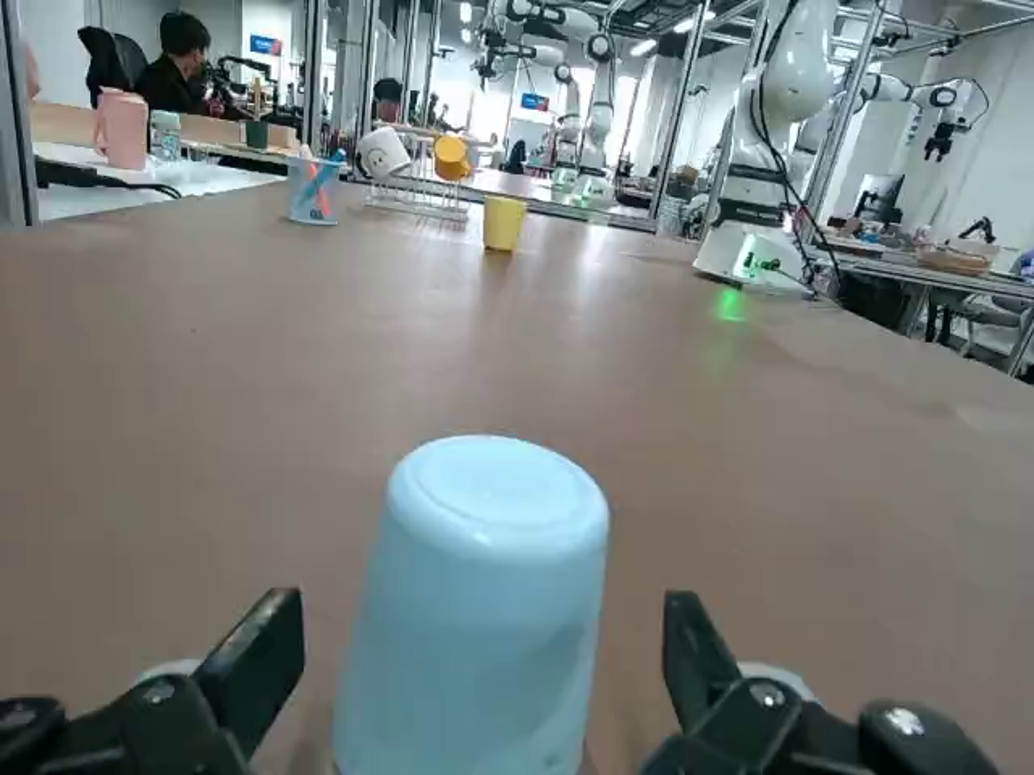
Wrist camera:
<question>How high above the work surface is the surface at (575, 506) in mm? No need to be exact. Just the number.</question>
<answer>84</answer>
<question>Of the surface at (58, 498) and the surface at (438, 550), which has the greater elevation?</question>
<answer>surface at (438, 550)</answer>
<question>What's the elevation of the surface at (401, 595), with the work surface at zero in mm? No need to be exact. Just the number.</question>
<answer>59</answer>
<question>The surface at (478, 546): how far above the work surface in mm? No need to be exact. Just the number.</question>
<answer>80</answer>
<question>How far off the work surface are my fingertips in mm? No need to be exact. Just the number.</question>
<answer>57</answer>
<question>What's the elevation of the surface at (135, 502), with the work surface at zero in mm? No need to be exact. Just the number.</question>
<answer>0</answer>
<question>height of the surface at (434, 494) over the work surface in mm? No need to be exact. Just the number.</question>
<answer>84</answer>
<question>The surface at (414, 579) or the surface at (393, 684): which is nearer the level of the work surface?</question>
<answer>surface at (393, 684)</answer>
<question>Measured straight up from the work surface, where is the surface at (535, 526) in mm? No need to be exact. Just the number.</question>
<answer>83</answer>
